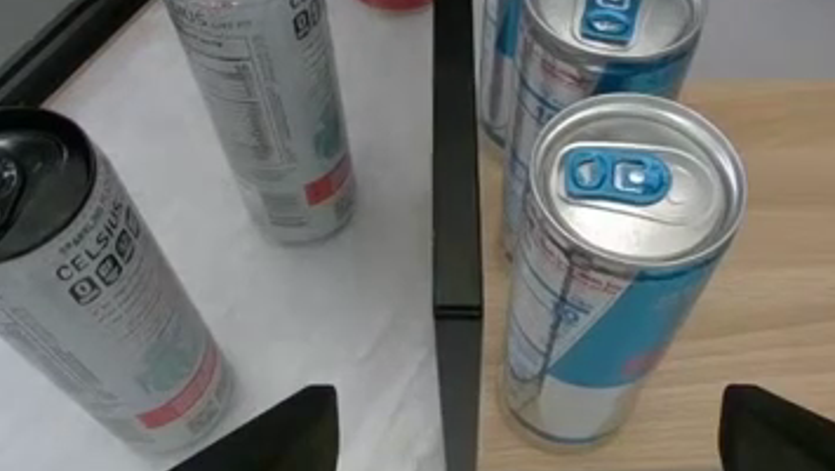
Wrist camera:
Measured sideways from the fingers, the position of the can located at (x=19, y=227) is 13 cm left.
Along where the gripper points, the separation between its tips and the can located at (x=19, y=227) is 10 cm.
